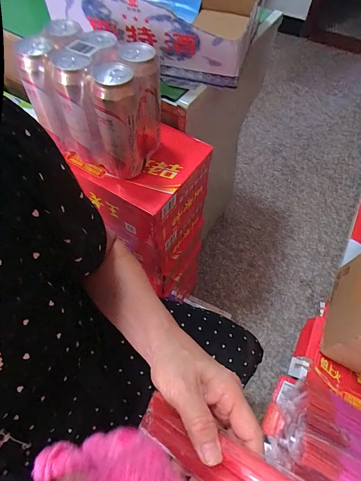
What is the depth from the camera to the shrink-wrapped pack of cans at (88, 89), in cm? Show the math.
Edges: (108, 32), (109, 173)
Actual size across the view ≈ 23.7 cm
Size in the image = √((109 - 108)² + (173 - 32)²) = 141 px
Focal length ≈ 290 px
Depth = focal length · actual size / size in the image = 290 · 23.7 / 141 = 48.7 cm
